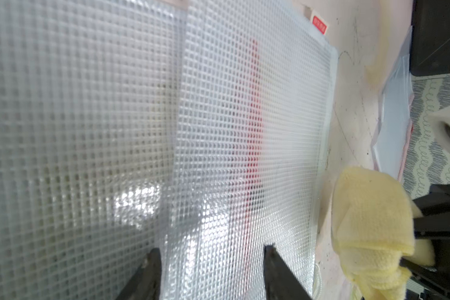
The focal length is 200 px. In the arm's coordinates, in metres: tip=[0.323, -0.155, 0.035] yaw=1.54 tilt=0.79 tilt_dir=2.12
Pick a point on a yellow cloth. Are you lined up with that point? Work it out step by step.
Yellow cloth: at (371, 212)
Going straight down, the gripper lands at: (192, 243)
Offset right in the picture ≈ 0.122 m
Offset up in the picture ≈ 0.001 m
Picture right, in the arm's axes = (cos(yaw), sin(yaw)) = (cos(1.54), sin(1.54)) = (0.031, 1.000)
Picture up, in the arm's axes = (-sin(yaw), cos(yaw)) = (-1.000, 0.031)
Move = offset right × picture right + offset up × picture up = 0.122 × (0.031, 1.000) + 0.001 × (-1.000, 0.031) = (0.003, 0.122) m
Goal = tip + move = (0.323, -0.155) + (0.003, 0.122) = (0.326, -0.033) m
Length of the move = √(0.003² + 0.122²) = 0.122 m
Lined up (within 0.02 m)? 0.122 ≥ 0.02, so no
